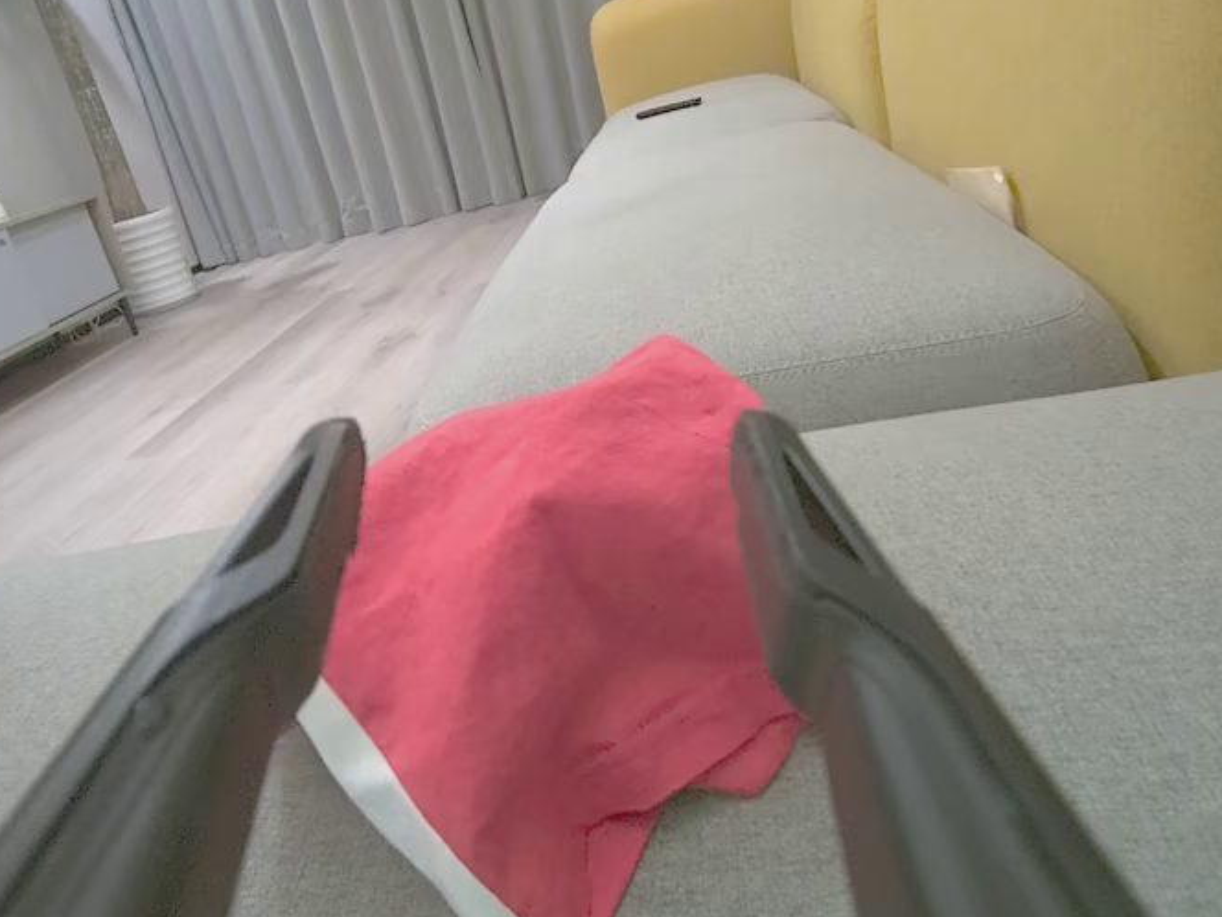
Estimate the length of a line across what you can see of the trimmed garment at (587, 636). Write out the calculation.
Physical size ~ 13.0 cm
Opposite edges: (416, 438), (721, 790)
Size in pixels = sqrt((721 - 416)**2 + (790 - 438)**2) = 466 px
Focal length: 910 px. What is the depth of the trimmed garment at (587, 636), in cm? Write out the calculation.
Distance from the camera = focal length * physical size / size in pixels = 910 * 13.0 / 466 = 25.4 cm
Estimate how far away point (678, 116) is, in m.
2.012
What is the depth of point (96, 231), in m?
3.078
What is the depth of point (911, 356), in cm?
63.7
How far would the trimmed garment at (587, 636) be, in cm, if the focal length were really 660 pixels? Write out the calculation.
Distance from the camera = focal length * physical size / size in pixels = 660 * 13.0 / 466 = 18.4 cm
